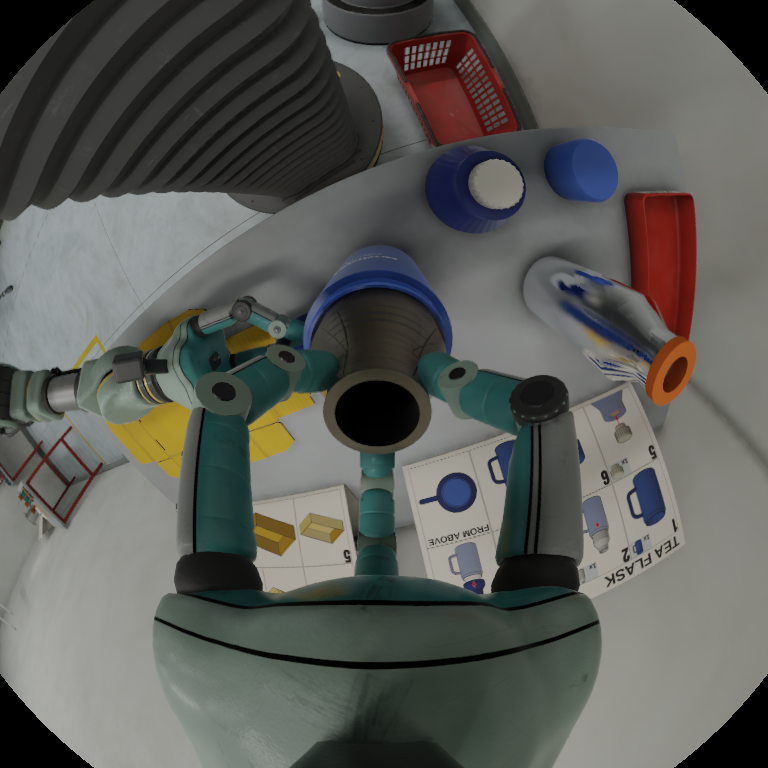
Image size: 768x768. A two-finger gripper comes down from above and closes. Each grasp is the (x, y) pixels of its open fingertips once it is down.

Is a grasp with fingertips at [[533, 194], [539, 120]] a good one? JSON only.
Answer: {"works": false, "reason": "misses"}

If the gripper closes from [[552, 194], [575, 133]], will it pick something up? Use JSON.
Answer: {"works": true}

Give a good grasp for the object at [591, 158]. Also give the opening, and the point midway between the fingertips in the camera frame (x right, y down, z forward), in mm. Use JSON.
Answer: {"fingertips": [[566, 133], [586, 209]], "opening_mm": 90, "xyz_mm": [207, -227, 201]}

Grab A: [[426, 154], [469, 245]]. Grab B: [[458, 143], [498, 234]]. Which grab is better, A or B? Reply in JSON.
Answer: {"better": "B", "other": "slips"}

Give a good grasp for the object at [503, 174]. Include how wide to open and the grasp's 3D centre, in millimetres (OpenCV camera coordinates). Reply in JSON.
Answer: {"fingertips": [[463, 141], [504, 232]], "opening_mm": 89, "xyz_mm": [86, -168, 197]}

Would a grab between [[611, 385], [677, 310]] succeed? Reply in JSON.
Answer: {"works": true}

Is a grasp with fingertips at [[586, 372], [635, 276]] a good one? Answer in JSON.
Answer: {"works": false, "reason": "misses"}

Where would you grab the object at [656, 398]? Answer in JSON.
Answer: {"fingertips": [[619, 389], [666, 307]]}

